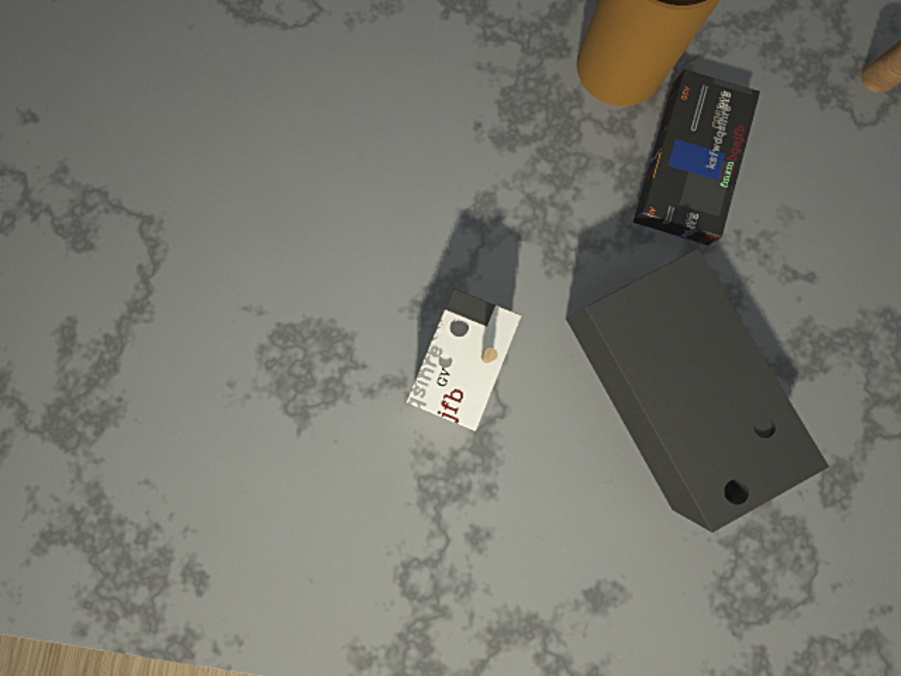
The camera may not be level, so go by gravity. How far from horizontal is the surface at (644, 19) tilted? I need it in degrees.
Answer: 90
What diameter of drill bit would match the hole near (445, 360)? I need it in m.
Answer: 0.009
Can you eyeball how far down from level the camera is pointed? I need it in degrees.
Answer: 84
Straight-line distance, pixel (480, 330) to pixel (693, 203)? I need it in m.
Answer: 0.200
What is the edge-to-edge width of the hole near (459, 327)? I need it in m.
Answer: 0.013
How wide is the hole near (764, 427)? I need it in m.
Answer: 0.015
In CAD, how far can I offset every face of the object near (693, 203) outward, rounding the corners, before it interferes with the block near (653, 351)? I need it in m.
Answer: 0.029
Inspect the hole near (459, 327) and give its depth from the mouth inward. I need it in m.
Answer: 0.014
